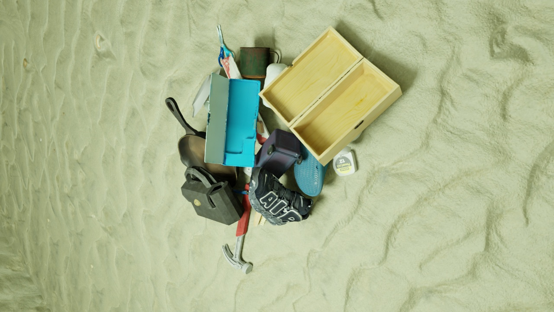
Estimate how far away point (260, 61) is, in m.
1.085
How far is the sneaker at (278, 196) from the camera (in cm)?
110.0
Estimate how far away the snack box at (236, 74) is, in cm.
117.8
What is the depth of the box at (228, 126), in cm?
109.6
